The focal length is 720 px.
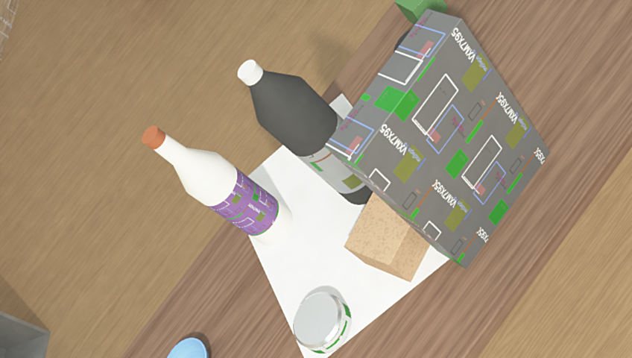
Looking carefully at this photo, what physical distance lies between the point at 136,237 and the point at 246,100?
617 mm

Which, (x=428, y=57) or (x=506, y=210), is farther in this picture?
(x=506, y=210)

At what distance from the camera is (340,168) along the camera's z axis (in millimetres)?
1069

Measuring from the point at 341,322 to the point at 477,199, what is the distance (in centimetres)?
26.1

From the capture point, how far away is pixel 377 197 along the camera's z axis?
105.1 cm

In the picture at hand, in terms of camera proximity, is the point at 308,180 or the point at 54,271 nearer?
the point at 308,180

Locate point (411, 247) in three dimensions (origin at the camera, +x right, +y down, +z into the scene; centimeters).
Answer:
(13.2, 9.6, 100.6)

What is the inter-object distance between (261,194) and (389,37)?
0.385m

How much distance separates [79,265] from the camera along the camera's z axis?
8.714ft

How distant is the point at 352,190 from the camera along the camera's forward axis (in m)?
1.113

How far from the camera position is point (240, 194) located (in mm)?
1120

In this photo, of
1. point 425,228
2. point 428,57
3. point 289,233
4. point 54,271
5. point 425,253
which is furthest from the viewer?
point 54,271

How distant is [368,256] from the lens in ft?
3.307

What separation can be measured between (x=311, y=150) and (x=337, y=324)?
0.817ft

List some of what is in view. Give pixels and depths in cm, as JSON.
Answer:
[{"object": "can", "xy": [322, 323], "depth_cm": 103.4}, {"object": "box", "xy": [441, 138], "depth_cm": 85.2}, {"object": "bottle", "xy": [224, 189], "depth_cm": 109.8}]

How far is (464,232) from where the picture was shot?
949 millimetres

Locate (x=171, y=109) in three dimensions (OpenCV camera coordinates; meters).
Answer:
(-0.561, -0.271, 2.815)

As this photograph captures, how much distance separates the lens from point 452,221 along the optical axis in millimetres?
926
